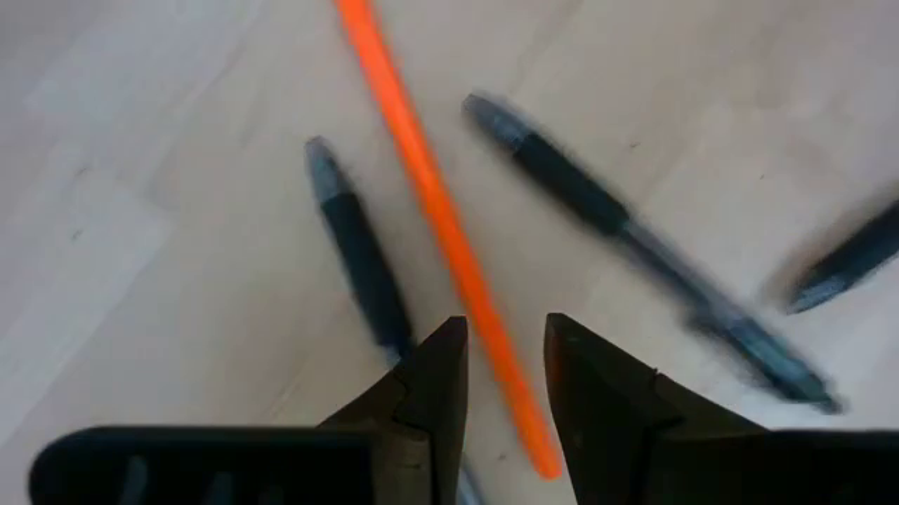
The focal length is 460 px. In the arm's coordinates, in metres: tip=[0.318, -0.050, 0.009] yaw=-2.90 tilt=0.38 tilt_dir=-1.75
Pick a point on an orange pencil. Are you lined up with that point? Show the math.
Orange pencil: pixel (436, 225)
Where the gripper would land: (481, 326)
Offset right in the image: about -0.013 m
Offset up in the image: about 0.028 m
Image right, in the arm's axes = (cos(yaw), sin(yaw)) = (cos(-2.90), sin(-2.90)) = (-0.971, -0.239)
Image up, in the arm's axes = (-sin(yaw), cos(yaw)) = (0.239, -0.971)
Move = offset right * image right + offset up * image up = -0.013 * (-0.971, -0.239) + 0.028 * (0.239, -0.971) = (0.019, -0.024) m
Target = tip + move = (0.318, -0.050) + (0.019, -0.024) = (0.337, -0.074) m
Length of the move = sqrt(0.019^2 + (-0.024)^2) = 0.031 m
Lined up (within 0.02 m)? 0.031 >= 0.02, so no
